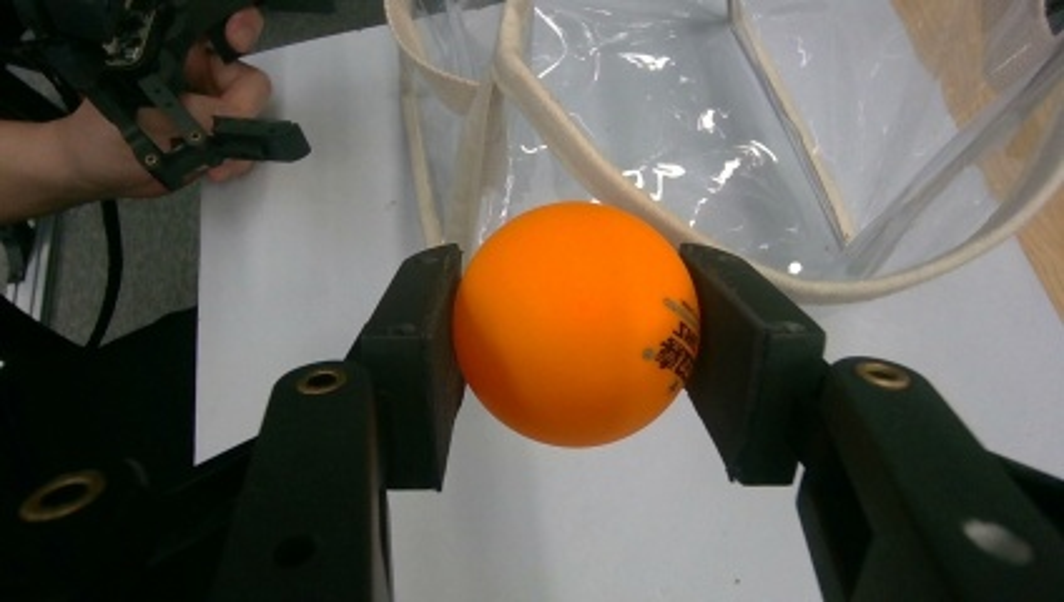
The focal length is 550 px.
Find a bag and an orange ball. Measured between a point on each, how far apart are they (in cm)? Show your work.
Bag: at (826, 134), depth ≈ 34.5 cm
Orange ball: at (573, 327), depth ≈ 8.6 cm
Offset in the image plane ≈ 21.2 cm
Depth offset = 34.5 − 8.6 = 25.9 cm
Distance = √(offset in the image plane² + depth offset²) = √(21.2² + 25.9²) = 33.5 cm
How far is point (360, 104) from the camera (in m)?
0.384
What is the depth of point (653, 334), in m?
0.087
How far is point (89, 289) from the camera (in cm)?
113.7
